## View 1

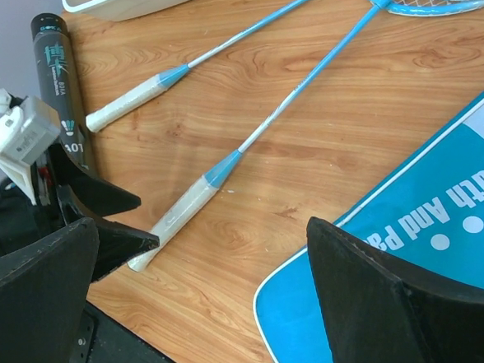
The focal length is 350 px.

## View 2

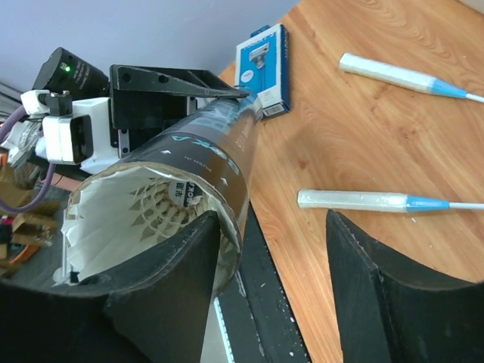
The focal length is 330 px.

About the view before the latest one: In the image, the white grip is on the left.
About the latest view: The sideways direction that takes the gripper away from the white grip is left.
